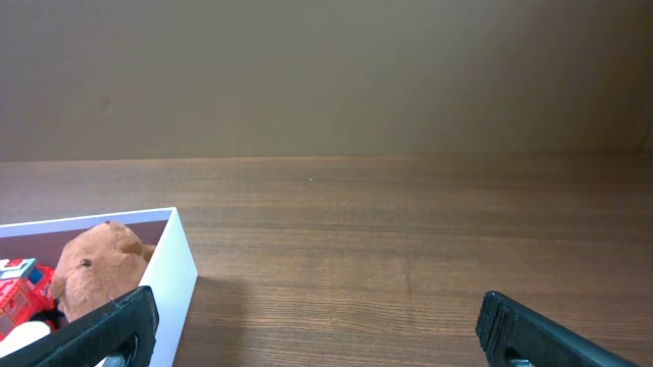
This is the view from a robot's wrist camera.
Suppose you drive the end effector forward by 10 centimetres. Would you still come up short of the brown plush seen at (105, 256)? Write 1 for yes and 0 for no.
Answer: 1
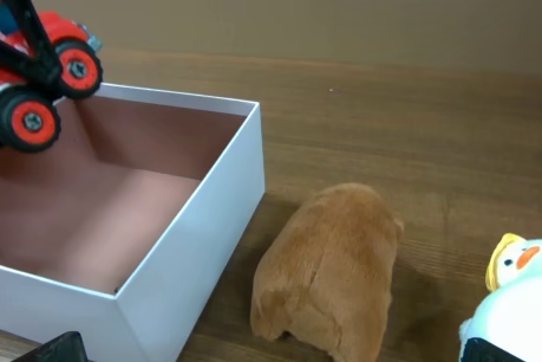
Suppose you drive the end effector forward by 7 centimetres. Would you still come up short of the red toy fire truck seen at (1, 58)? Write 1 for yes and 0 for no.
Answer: 1
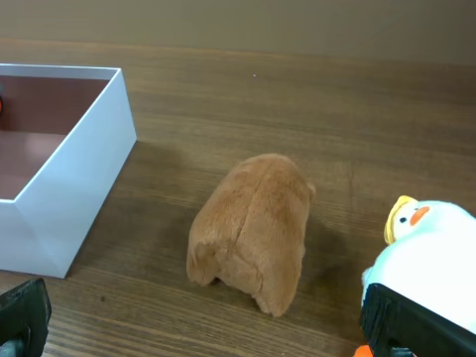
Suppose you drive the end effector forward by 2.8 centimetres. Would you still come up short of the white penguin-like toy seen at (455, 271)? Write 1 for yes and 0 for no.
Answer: 1
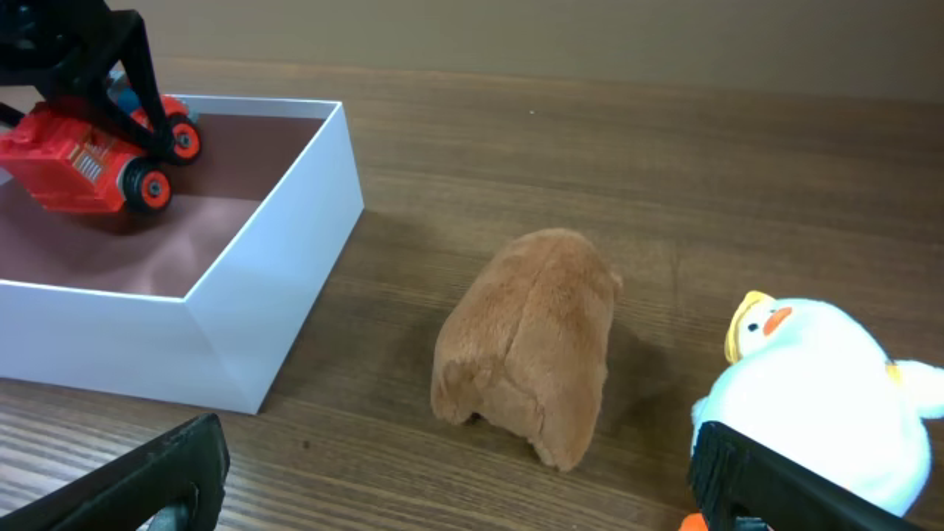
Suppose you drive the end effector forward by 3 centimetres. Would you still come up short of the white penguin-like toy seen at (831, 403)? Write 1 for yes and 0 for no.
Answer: 1
